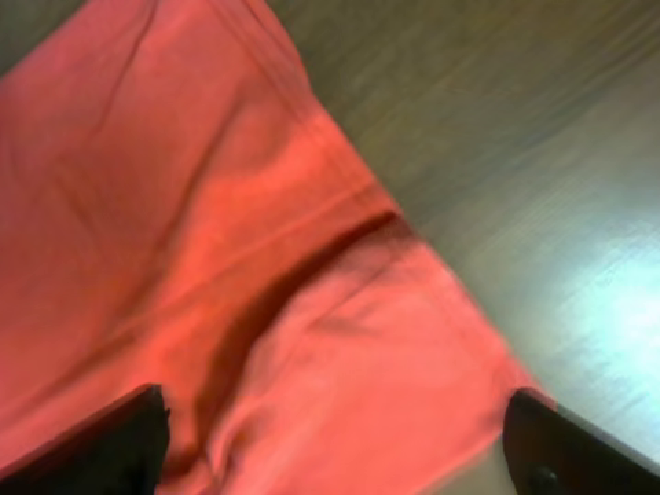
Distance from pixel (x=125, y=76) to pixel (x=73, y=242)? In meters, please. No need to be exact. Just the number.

0.10

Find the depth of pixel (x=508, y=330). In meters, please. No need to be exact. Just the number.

0.26

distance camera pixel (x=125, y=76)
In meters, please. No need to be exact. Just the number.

0.25

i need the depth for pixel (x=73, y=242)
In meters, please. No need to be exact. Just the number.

0.26

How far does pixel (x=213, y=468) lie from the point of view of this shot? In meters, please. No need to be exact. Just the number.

0.27

